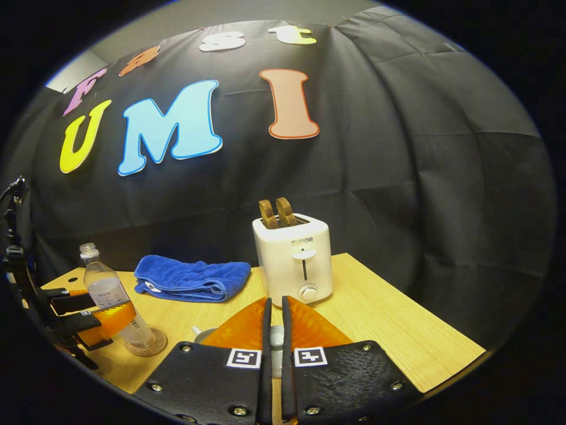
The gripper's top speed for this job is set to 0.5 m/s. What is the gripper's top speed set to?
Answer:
0.5 m/s
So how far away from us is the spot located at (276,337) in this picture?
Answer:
2.9 inches
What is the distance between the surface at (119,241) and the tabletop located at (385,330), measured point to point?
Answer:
27.9 inches
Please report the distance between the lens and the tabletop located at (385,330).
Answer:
7.6 inches
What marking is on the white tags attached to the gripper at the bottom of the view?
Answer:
Each white tag has a black, square, blocky marker pattern printed on it.
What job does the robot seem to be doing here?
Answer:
It seems to be handling items on a table, with one gripper at the bottle.
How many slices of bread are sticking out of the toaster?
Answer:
Two slices are sticking out of the toaster.
